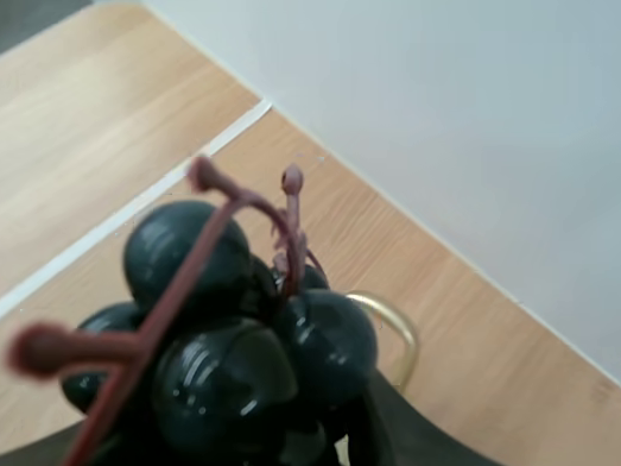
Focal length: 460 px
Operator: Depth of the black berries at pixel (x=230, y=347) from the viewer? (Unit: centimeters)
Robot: 7.8 cm
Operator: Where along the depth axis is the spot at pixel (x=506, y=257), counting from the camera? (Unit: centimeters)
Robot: 29.8 cm
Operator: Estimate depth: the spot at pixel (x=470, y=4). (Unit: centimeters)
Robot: 19.8 cm
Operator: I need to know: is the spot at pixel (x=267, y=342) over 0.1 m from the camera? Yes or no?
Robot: no
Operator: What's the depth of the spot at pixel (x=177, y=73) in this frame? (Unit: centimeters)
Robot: 43.7 cm
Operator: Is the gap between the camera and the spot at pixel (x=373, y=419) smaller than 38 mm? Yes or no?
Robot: no
